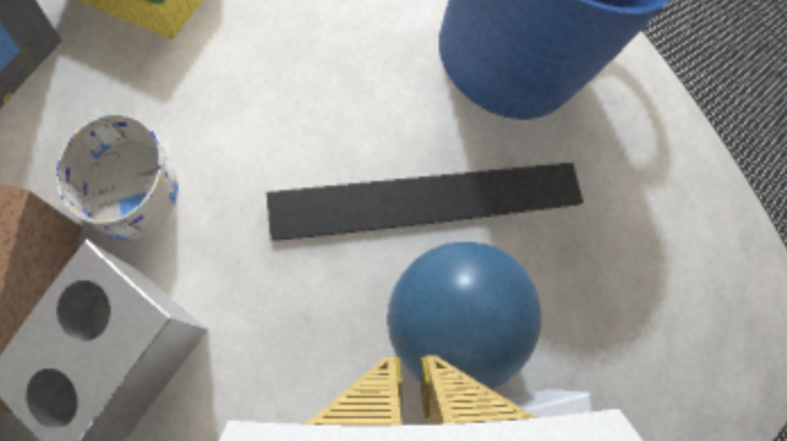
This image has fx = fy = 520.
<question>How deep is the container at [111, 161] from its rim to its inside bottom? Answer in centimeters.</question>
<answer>3 centimetres</answer>
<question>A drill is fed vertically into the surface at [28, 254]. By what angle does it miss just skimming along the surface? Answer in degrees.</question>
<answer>0°</answer>
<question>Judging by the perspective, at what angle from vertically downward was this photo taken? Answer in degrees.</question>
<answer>18°</answer>
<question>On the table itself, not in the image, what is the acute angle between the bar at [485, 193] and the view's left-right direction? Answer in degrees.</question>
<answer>9°</answer>
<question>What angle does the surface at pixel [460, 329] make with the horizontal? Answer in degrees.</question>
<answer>23°</answer>
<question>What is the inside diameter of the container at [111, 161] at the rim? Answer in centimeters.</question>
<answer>5 centimetres</answer>
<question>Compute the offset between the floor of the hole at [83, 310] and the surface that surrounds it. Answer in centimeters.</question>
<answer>3 centimetres</answer>
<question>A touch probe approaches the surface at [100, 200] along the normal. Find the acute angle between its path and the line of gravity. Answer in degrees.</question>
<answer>0°</answer>
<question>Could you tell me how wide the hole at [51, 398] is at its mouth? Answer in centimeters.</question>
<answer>2 centimetres</answer>
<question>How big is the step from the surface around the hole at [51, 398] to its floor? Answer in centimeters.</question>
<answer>4 centimetres</answer>
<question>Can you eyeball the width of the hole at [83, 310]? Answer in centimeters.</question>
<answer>2 centimetres</answer>
